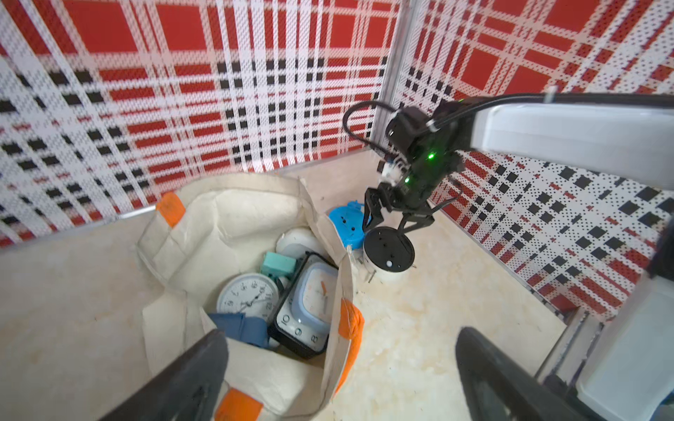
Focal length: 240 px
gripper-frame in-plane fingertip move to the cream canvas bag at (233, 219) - 18.8 centimeters to the left / 11.6 centimeters down
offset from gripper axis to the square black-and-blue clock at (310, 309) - 4.4 centimeters to the left / 19.9 centimeters down
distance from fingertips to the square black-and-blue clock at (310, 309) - 27.8 centimeters
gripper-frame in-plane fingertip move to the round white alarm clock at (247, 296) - 16.3 centimeters to the left / 23.0 centimeters down
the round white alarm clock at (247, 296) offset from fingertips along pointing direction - 24.3 centimeters
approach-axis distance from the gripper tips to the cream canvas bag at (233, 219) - 30.1 centimeters
